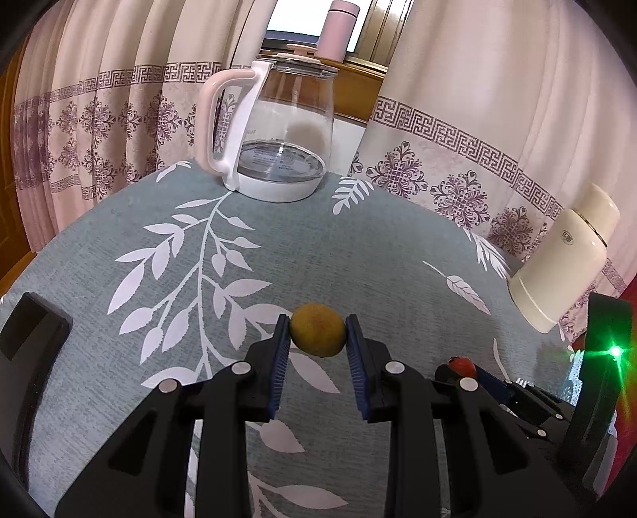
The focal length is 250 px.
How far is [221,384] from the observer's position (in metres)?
0.068

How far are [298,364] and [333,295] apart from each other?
74mm

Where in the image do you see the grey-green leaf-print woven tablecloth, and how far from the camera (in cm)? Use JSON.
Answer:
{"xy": [358, 247], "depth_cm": 27.5}

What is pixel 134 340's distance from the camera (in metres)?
0.127

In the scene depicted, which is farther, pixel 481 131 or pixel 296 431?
pixel 481 131

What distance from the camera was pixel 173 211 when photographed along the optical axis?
0.231 m

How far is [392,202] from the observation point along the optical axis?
39.8 cm

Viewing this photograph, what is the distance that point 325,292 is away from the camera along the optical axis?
211 millimetres

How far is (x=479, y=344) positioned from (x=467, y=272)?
131 millimetres

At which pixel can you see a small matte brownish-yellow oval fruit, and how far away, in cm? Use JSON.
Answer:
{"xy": [317, 334], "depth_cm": 11.0}

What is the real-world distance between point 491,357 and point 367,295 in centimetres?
15.8

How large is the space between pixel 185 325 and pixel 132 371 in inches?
2.09

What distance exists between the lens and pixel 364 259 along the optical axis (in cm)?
26.0

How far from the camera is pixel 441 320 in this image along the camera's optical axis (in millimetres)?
221

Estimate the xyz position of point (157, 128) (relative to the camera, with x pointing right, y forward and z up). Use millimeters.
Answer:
(-412, 467, 343)

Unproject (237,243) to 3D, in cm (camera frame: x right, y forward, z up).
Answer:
(-7.6, 22.6, 1.7)

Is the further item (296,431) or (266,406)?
(296,431)

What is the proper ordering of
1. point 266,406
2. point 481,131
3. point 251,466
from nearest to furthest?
point 266,406 → point 251,466 → point 481,131

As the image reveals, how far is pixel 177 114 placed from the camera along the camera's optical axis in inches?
16.10
